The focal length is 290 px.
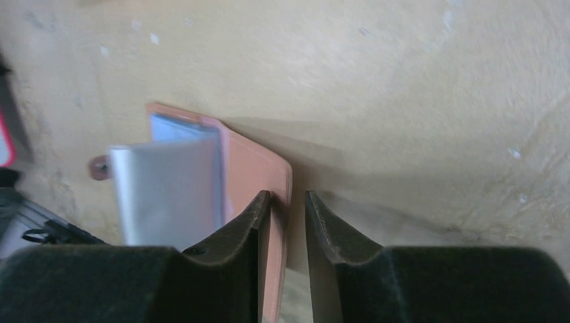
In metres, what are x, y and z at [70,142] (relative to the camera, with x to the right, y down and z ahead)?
(-0.254, -0.027, 0.334)

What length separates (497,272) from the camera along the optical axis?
0.032 metres

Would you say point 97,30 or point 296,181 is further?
point 97,30

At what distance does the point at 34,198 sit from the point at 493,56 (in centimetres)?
63.5

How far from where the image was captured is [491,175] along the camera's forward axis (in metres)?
0.120

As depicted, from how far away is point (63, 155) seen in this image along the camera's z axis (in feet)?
1.177

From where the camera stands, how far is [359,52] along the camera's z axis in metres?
0.133

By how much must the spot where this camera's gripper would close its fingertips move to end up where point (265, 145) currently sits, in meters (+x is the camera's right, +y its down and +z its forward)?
(-0.014, -0.028, 0.031)

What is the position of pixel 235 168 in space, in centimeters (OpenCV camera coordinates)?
(-3.6, 0.1, 19.2)

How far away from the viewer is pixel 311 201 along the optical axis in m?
0.126

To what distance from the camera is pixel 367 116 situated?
140 mm

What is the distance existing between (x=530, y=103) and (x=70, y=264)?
0.458 ft

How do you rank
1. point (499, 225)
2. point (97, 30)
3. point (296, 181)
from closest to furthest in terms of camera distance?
point (499, 225) < point (296, 181) < point (97, 30)

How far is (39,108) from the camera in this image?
13.89 inches

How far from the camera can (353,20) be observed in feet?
0.428

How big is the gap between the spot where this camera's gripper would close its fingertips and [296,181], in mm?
27

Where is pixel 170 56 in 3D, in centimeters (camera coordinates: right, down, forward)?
(-8.3, -7.6, 20.1)

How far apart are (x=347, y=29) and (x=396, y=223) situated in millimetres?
97

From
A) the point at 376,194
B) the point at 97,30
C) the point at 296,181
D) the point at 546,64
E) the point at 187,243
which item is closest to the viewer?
the point at 546,64

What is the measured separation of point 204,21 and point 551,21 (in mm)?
165

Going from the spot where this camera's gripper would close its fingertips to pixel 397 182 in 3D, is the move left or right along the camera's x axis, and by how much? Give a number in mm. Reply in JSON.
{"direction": "right", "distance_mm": 54}

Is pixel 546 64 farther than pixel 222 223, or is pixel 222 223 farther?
pixel 222 223

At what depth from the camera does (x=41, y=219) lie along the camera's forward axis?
483mm

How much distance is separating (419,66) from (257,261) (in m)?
0.101

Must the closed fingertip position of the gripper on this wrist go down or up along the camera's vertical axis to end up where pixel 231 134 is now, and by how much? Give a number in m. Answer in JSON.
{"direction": "up", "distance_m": 0.035}

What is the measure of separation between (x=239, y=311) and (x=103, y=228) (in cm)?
37.1

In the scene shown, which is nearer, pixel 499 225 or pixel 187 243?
pixel 499 225
